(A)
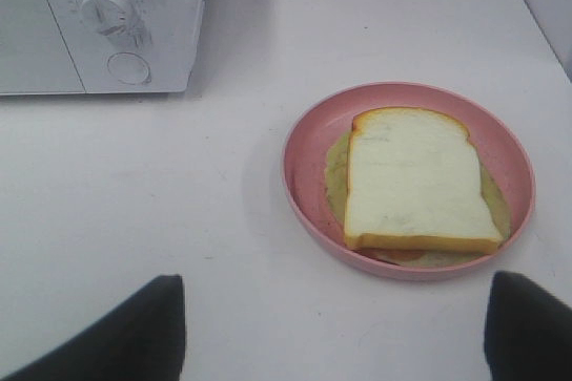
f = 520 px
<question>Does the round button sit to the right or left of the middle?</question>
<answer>left</answer>
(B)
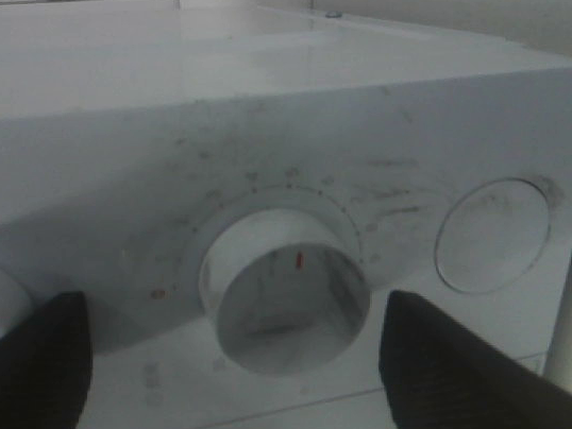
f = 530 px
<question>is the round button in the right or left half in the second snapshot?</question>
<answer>right</answer>
